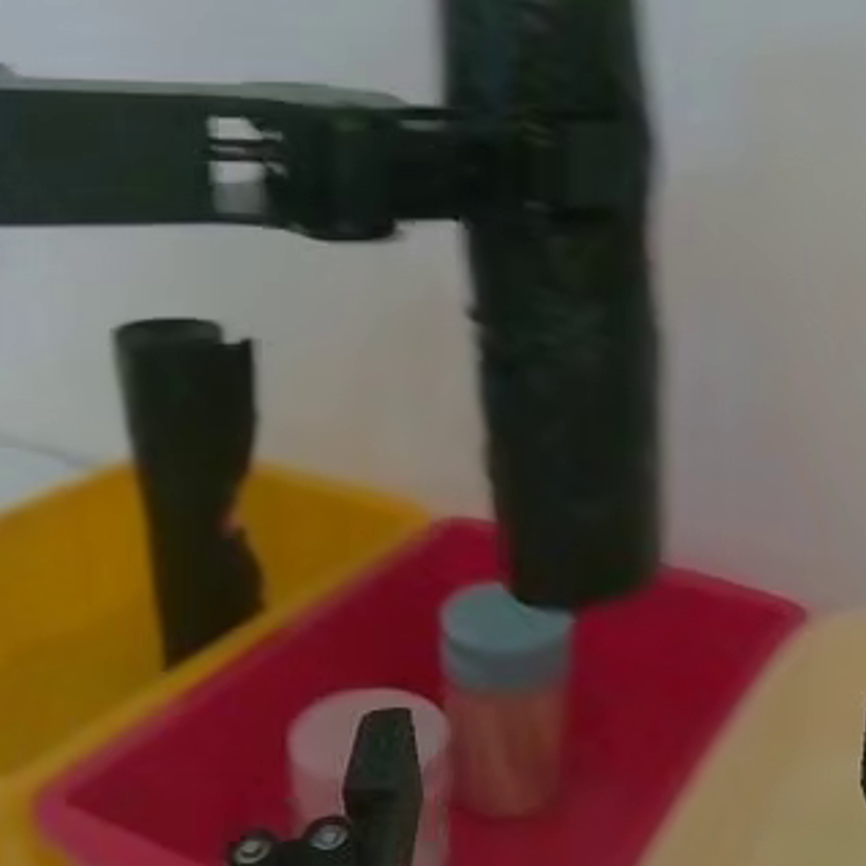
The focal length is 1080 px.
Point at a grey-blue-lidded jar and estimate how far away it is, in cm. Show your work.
Location: (501, 648)
Opposite edges: (446, 699), (566, 699)
Size in pixels = 566 - 446 = 120 px
Physical size ~ 4.7 cm
Distance = focal length * physical size / size in pixels = 1080 * 4.7 / 120 = 42.3 cm
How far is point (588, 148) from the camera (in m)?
0.250
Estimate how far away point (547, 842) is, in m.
0.419
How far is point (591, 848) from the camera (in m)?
0.416
